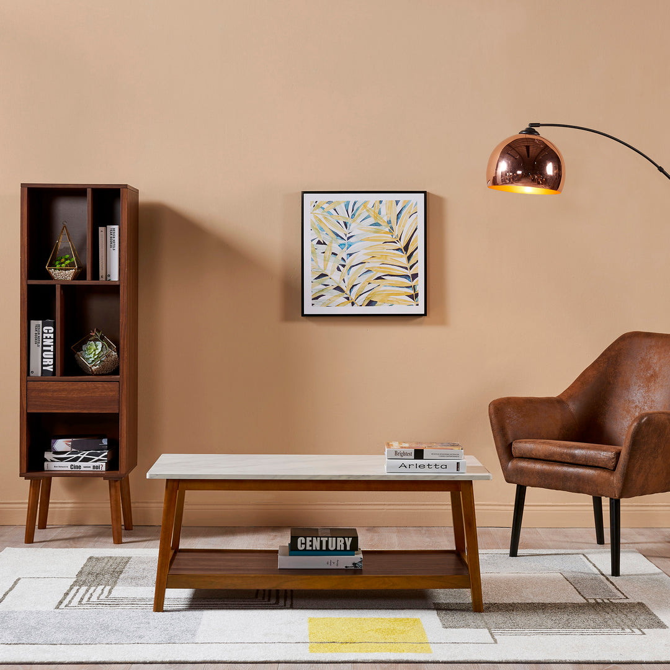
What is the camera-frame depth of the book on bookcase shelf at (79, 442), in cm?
333.0
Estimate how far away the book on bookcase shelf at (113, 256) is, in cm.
330.3
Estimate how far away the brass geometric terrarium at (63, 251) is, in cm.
332.2
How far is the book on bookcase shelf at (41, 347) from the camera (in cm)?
328.9
